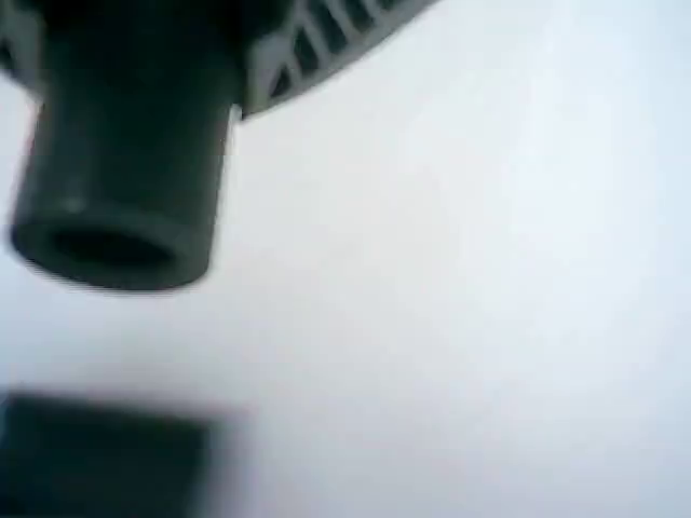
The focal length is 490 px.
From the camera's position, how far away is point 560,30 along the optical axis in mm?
170

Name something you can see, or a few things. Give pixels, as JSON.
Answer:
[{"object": "black sleeve", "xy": [119, 172]}, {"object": "blurred dark block", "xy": [103, 454]}]
